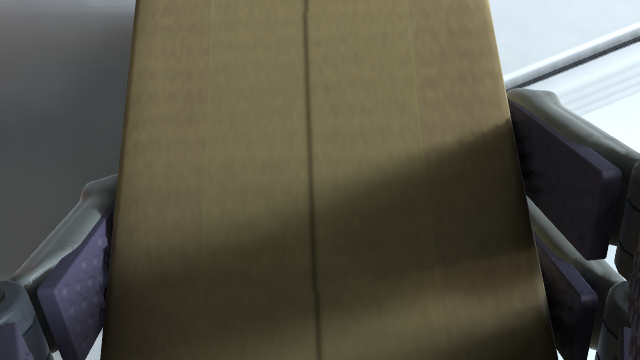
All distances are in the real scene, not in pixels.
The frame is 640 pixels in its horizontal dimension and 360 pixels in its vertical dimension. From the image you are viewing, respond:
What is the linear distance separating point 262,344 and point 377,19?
0.079m

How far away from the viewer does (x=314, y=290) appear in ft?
0.346

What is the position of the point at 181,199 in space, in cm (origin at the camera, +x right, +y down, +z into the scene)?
(-3.0, 0.4, 11.4)

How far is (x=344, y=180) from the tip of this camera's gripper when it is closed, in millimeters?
19

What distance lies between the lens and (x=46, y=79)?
232 millimetres

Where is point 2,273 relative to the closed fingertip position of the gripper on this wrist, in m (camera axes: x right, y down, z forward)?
(-0.122, 0.029, 0.073)

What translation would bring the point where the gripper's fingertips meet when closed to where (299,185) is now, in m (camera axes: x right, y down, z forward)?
(-0.004, -0.006, -0.017)

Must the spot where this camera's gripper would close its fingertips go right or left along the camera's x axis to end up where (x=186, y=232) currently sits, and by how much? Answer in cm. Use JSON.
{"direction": "left", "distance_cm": 2.8}

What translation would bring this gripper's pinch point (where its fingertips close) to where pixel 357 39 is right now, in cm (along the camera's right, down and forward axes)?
(0.9, -4.0, -0.5)

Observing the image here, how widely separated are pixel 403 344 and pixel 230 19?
3.36 inches

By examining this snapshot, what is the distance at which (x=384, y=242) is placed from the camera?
108mm

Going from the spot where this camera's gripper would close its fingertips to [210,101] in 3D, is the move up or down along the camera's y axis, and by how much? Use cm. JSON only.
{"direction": "up", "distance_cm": 2.5}

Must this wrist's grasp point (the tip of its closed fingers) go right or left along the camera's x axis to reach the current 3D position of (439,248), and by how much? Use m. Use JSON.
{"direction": "right", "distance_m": 0.024}

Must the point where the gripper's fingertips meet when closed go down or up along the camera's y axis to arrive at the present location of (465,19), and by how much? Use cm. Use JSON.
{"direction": "up", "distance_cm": 4.5}

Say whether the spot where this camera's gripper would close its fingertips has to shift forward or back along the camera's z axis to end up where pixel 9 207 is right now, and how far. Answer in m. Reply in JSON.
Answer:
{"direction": "forward", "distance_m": 0.082}

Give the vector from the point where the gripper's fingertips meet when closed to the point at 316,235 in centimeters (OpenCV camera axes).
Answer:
(-0.1, 0.5, -2.1)

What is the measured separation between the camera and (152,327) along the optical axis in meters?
0.105

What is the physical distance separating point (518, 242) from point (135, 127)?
87 mm

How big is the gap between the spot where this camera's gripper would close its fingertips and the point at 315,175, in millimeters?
18

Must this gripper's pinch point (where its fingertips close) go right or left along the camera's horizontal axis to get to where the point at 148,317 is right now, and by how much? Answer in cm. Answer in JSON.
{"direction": "left", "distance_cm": 3.4}
